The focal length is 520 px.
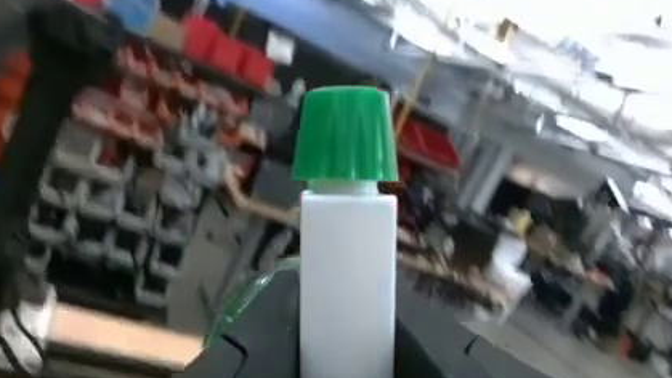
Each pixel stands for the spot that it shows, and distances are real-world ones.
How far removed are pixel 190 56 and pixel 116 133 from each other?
446 millimetres

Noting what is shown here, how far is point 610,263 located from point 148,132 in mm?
5420

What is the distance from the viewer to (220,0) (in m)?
4.352

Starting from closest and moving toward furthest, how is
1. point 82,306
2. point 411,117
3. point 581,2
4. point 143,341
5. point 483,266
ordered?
point 143,341, point 82,306, point 483,266, point 581,2, point 411,117

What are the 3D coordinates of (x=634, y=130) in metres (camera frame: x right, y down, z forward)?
(2.974, -0.584, 5.580)

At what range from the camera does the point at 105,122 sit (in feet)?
6.765

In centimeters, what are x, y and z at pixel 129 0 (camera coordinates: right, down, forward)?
(-78.9, -71.9, 191.5)

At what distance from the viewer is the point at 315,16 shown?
4.685 m

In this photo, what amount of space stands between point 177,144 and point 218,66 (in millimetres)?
377

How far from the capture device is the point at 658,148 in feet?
18.824

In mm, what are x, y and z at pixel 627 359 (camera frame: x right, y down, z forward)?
(3163, 1872, 5971)

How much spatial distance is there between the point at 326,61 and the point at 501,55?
1.647 m

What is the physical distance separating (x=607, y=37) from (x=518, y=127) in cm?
111.7

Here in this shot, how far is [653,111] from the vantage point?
535.9cm

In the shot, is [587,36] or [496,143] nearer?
[587,36]

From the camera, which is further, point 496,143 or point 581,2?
point 496,143

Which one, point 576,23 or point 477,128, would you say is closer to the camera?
point 576,23

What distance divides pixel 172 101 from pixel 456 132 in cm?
374.0

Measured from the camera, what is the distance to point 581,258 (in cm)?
595.2

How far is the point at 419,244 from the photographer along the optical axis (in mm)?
2947

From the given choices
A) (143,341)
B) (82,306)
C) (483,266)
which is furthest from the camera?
(483,266)

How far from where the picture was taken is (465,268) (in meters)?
3.114

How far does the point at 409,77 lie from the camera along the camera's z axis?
5.107 m
